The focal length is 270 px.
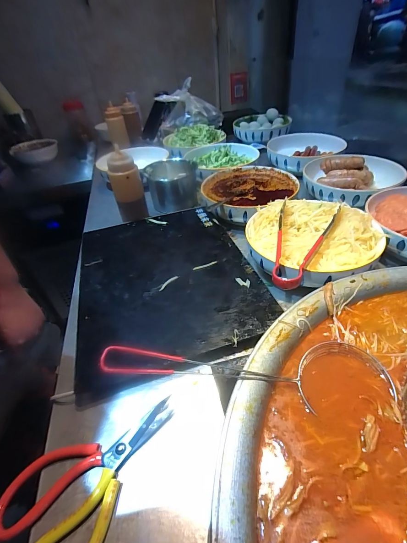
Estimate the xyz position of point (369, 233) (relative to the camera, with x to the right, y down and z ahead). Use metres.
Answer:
(0.278, -0.063, 0.448)

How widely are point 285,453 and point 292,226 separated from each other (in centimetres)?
37.5

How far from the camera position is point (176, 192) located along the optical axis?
27.90 inches

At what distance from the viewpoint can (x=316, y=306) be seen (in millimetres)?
362

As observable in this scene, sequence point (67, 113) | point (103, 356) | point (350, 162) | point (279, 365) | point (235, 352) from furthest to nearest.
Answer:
point (67, 113)
point (350, 162)
point (235, 352)
point (279, 365)
point (103, 356)

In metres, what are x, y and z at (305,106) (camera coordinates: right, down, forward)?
(0.448, -0.720, 1.180)

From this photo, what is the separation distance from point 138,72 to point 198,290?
1.24m

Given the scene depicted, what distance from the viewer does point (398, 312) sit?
0.36 m

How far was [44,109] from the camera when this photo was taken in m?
1.29

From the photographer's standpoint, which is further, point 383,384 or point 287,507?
point 383,384

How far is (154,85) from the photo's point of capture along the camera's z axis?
4.122ft

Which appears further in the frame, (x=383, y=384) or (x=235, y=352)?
(x=235, y=352)

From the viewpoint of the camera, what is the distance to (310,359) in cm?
31.9

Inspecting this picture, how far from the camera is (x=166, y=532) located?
0.25 metres

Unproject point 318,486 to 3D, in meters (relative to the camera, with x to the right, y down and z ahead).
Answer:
(0.100, 0.187, 0.232)

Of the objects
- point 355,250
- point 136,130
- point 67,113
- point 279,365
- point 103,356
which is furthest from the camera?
point 67,113

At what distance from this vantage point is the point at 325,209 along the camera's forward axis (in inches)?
19.67

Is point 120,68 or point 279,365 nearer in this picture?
point 279,365

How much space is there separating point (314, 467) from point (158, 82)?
148.9cm

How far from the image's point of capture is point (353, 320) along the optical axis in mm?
359

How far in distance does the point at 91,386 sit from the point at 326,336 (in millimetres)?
304

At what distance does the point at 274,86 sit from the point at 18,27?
1088mm

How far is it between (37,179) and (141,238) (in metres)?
0.73
